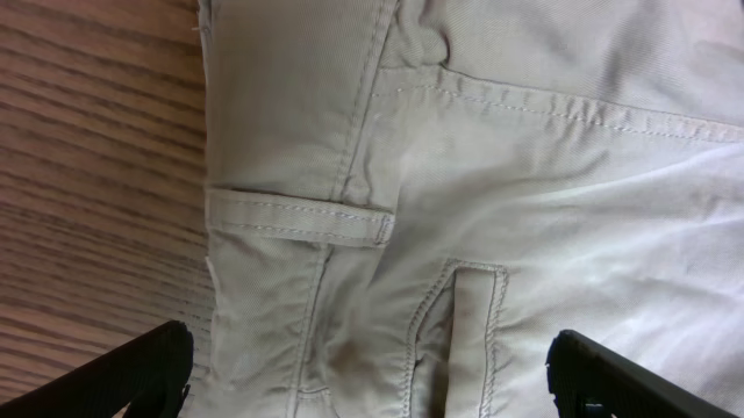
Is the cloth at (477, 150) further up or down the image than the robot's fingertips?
Up.

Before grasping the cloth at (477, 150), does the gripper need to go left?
No.

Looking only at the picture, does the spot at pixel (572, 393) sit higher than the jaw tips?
No.

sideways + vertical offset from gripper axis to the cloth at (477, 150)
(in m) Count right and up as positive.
(0.04, 0.03)

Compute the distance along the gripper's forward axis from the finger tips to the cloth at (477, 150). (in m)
0.06

